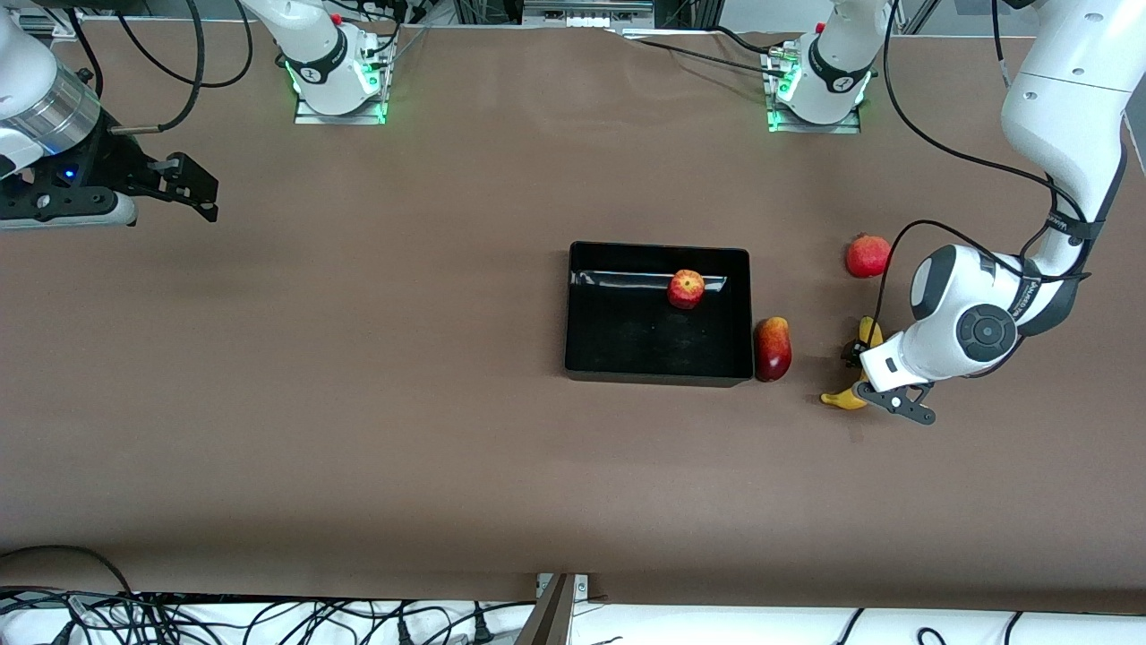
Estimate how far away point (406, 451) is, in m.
1.033
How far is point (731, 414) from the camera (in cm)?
105.7
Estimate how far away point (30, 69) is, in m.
0.460
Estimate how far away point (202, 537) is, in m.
0.988
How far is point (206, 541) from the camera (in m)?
0.985
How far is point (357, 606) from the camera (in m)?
0.962
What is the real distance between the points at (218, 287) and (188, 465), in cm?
33.9
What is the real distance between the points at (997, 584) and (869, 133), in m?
0.886
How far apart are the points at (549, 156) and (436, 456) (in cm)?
64.4
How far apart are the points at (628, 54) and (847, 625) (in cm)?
117.5
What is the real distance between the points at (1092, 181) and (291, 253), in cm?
126.0
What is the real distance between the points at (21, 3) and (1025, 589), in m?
1.457
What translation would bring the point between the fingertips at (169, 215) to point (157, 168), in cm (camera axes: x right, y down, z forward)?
5.0, -3.1, -9.0
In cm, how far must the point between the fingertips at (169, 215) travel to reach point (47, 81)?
23.3
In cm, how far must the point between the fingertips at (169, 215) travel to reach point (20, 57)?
25.5
